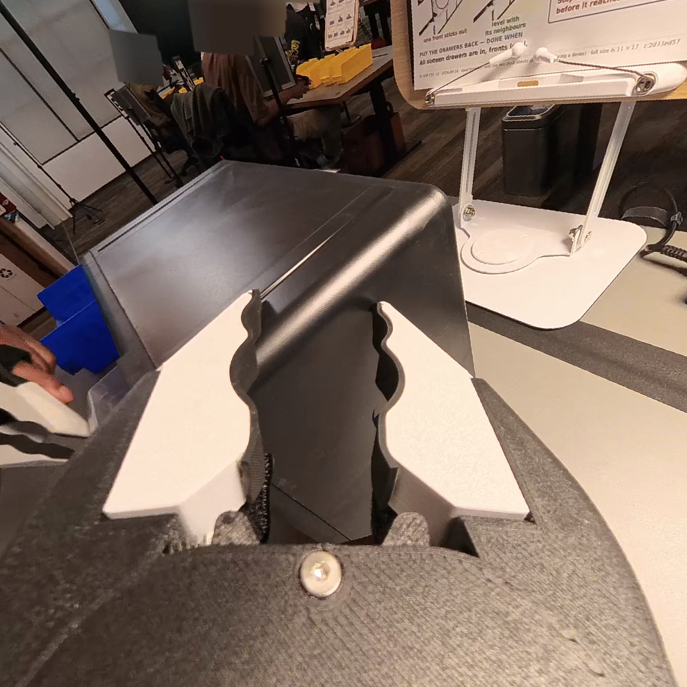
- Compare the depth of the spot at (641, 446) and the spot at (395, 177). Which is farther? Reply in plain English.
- the spot at (395, 177)
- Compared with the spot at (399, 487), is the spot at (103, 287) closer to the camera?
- no
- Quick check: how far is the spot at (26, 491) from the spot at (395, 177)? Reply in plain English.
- I get 103.1 inches.
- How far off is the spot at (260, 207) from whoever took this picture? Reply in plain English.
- 8.4 inches from the camera.
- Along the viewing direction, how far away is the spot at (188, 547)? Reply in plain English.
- The depth is 2.6 inches.
